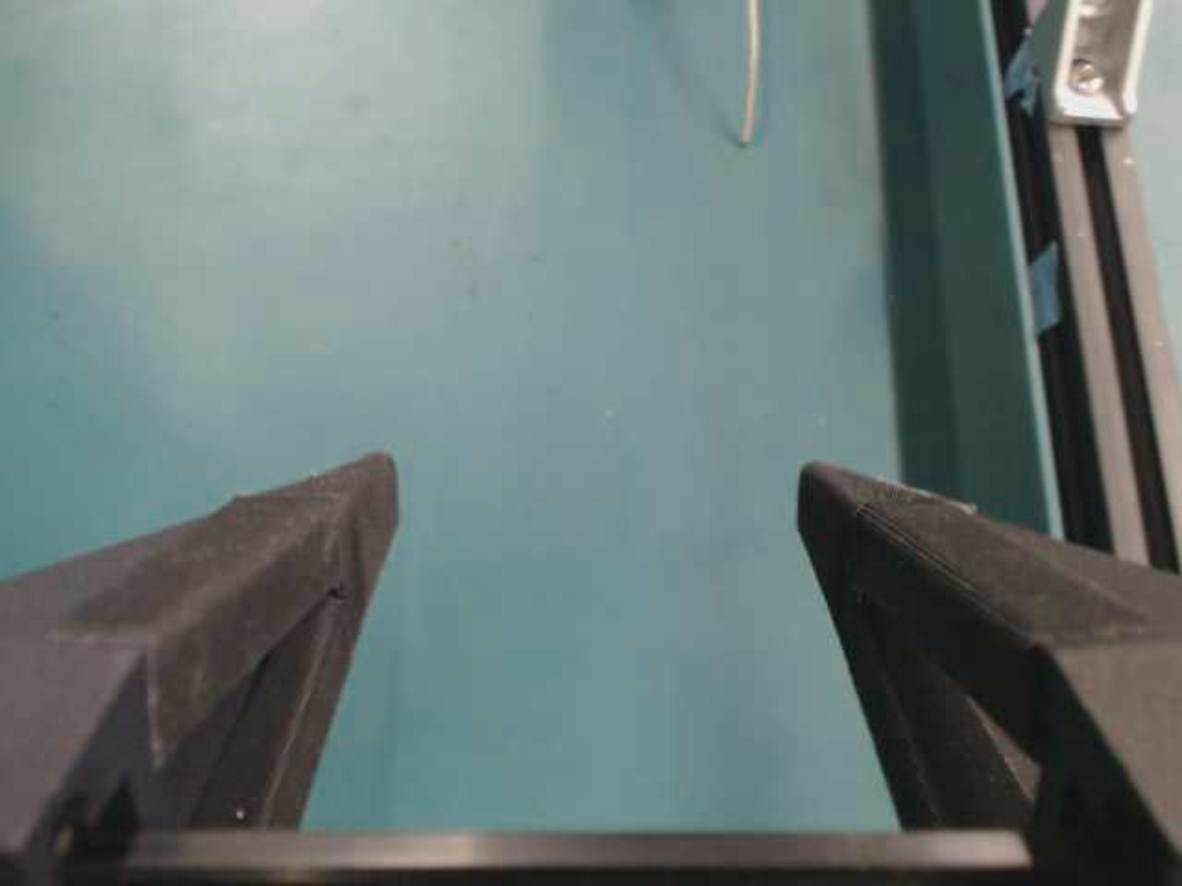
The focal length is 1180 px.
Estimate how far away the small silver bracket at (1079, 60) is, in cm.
25.1
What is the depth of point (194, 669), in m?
0.099
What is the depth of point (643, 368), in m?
0.273
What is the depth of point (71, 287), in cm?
27.5
